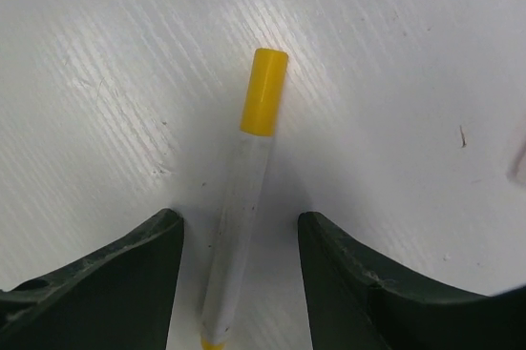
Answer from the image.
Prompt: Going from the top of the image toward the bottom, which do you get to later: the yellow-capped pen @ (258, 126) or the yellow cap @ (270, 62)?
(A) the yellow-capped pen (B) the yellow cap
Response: A

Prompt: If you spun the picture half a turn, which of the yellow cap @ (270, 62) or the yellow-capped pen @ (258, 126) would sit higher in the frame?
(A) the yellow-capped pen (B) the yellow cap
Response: A

